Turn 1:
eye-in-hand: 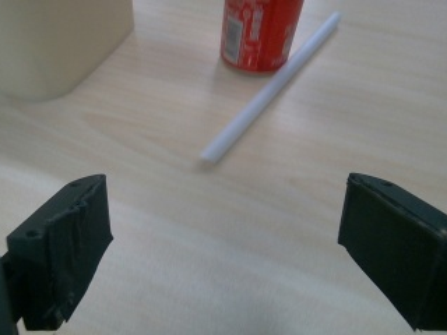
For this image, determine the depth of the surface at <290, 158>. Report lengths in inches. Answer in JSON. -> {"answer_in": 7.9}
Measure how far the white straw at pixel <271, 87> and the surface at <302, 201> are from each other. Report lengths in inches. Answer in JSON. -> {"answer_in": 4.0}
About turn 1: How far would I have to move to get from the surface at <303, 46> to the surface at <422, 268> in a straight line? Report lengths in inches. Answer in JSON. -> {"answer_in": 9.8}
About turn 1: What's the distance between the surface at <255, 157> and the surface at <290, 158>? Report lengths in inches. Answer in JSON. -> {"answer_in": 0.9}
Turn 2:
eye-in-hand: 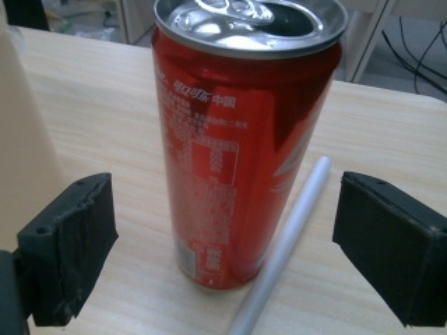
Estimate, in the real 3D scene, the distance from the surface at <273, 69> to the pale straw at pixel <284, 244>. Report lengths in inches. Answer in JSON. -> {"answer_in": 5.5}
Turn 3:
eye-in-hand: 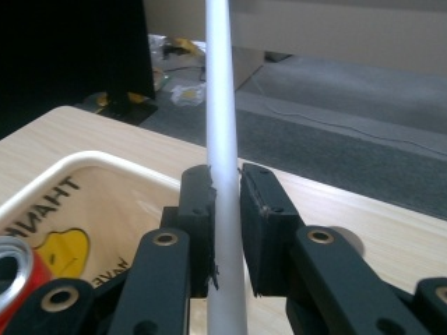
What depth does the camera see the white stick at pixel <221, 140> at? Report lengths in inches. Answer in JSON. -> {"answer_in": 4.3}
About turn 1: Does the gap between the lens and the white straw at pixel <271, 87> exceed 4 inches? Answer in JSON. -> {"answer": true}
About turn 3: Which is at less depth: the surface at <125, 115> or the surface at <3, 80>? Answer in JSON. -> {"answer": "surface at <3, 80>"}
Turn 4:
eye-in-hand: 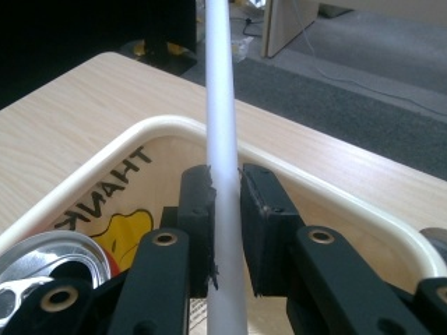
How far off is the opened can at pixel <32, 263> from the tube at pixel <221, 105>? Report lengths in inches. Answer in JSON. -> {"answer_in": 3.8}
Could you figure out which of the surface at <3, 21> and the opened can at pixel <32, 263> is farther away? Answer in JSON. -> {"answer": "surface at <3, 21>"}
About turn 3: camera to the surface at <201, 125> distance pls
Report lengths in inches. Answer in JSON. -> {"answer_in": 62.7}
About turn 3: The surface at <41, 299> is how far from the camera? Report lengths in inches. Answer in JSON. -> {"answer_in": 2.0}
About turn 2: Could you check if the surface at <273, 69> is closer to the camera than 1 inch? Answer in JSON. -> {"answer": false}
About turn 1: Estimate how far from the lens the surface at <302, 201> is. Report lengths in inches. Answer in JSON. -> {"answer_in": 7.1}
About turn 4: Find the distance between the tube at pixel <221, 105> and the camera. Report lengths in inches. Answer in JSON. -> {"answer_in": 4.8}
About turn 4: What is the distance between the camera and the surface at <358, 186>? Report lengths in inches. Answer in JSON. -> {"answer_in": 12.8}
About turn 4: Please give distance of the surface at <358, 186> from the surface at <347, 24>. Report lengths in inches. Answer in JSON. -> {"answer_in": 75.5}
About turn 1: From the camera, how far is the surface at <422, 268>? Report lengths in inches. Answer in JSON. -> {"answer_in": 2.8}
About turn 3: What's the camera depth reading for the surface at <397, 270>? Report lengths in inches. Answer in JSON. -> {"answer_in": 12.3}
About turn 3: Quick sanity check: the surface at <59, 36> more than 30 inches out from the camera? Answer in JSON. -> {"answer": true}
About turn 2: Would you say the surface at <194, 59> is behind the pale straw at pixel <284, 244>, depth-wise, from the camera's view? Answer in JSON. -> {"answer": false}
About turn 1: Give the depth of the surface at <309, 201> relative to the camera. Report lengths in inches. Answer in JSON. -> {"answer_in": 7.2}
